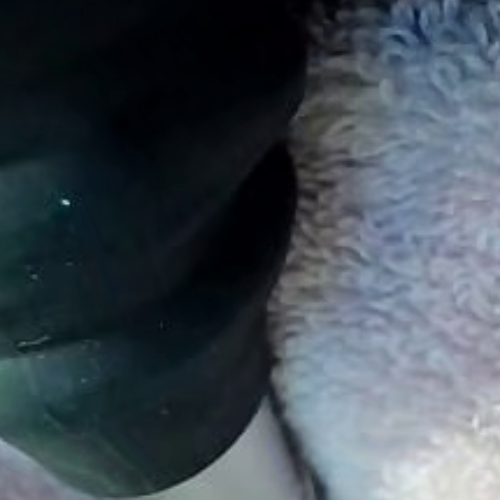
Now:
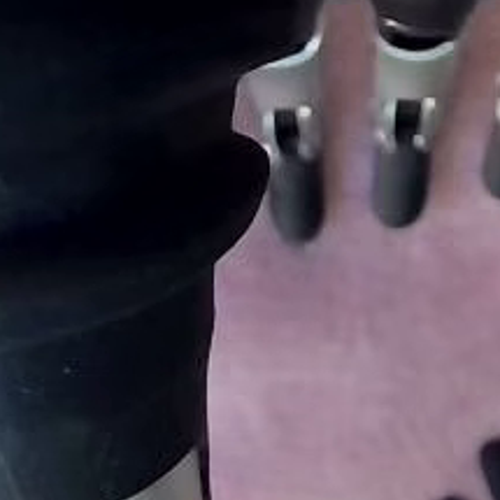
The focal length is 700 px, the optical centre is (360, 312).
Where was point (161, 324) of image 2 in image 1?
on the gripper
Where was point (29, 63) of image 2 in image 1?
on the gripper
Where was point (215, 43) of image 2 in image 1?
on the gripper
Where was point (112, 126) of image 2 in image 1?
on the gripper
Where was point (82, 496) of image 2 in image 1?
on the gripper
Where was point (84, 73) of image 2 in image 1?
on the gripper
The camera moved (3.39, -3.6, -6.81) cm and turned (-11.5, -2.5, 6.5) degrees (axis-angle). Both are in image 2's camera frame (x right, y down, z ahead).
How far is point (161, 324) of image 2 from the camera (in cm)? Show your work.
In image 1: it moves with the camera, so can't triangulate
Depth by eye ≈ 6.9 cm
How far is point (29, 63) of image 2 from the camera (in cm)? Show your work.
In image 1: it moves with the camera, so can't triangulate
Depth by eye ≈ 4.8 cm
